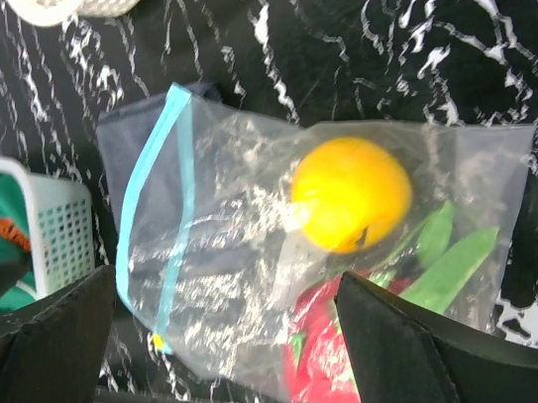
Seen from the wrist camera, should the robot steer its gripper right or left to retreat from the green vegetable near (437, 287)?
left
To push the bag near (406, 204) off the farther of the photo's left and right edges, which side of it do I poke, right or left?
right
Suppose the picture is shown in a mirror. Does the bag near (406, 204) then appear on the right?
no
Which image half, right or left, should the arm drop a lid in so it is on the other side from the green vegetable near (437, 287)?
left
